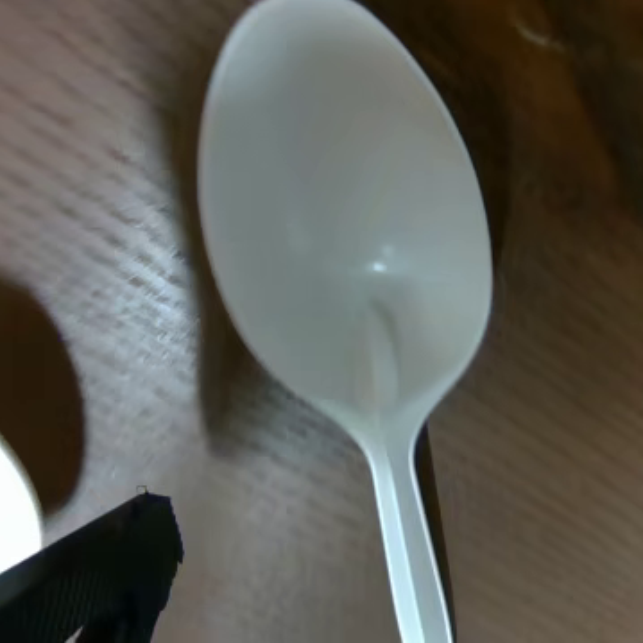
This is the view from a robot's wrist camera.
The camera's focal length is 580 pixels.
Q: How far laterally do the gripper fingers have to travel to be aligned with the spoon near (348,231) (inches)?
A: left by 0.3
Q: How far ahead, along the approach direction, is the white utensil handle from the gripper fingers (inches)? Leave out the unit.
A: 0.6
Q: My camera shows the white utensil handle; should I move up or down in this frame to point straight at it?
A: down
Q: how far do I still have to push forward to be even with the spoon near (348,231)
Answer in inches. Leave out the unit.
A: 0.4
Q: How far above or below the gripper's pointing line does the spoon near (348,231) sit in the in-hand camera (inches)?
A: up by 1.9
